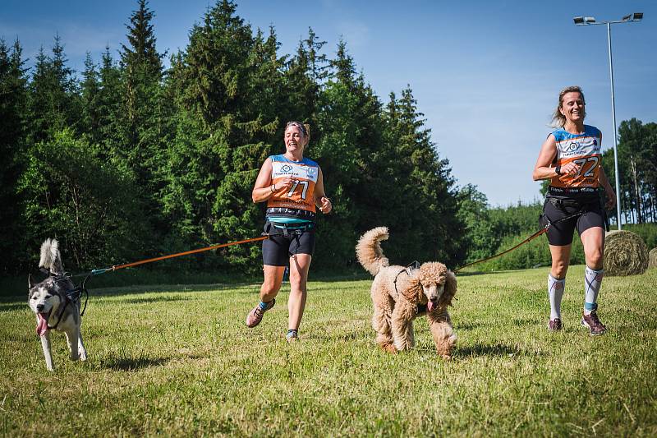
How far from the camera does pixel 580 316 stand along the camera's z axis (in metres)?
7.75

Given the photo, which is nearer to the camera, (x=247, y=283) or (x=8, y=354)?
(x=8, y=354)

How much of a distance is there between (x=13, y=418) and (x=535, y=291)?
11.9 meters

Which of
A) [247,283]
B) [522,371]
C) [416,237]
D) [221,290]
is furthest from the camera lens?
[416,237]

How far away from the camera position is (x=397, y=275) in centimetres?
531

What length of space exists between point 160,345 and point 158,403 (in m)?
2.82

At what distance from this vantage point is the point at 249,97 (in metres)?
28.8

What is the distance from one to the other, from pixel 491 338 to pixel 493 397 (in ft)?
8.52

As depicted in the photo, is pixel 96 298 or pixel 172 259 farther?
pixel 172 259

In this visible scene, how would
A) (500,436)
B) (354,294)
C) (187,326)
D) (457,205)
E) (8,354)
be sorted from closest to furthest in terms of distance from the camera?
(500,436)
(8,354)
(187,326)
(354,294)
(457,205)

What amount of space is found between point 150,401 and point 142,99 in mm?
33575

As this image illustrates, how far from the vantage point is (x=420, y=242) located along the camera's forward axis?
39531 mm

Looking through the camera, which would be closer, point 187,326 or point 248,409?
point 248,409

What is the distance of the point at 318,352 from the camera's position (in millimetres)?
5500

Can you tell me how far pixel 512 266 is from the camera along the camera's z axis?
50562 millimetres

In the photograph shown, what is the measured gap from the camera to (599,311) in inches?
331

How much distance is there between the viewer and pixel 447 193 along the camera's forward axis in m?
47.5

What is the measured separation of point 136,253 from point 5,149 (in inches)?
319

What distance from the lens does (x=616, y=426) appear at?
3.05m

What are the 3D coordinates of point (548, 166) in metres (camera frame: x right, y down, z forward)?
(2.63, -0.63, 6.18)

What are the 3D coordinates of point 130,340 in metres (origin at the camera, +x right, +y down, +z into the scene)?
(-2.70, 1.66, 7.06)

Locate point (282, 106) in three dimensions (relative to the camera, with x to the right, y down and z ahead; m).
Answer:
(-2.74, -6.77, 31.09)

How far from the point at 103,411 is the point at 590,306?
213 inches
